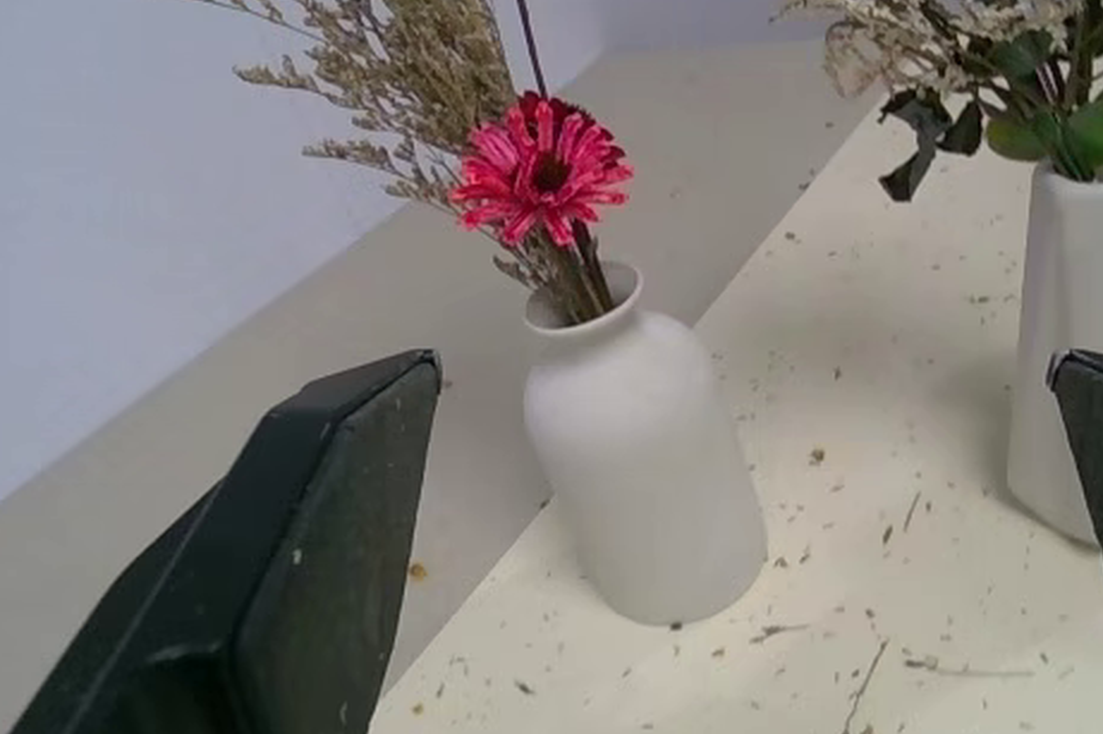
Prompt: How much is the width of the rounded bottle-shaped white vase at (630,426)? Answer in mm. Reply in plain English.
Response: Width-wise, the rounded bottle-shaped white vase at (630,426) comes in at 72 mm.

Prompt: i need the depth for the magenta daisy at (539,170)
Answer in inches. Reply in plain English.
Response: The estimated depth of the magenta daisy at (539,170) from the camera is 11.7 in.

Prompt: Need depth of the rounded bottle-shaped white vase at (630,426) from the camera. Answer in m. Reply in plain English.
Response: From where the picture was taken, the rounded bottle-shaped white vase at (630,426) is about 0.330 m away.

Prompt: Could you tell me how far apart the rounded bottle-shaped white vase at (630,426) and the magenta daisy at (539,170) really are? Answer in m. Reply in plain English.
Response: The 3D distance between the rounded bottle-shaped white vase at (630,426) and the magenta daisy at (539,170) comes to 0.095 m.

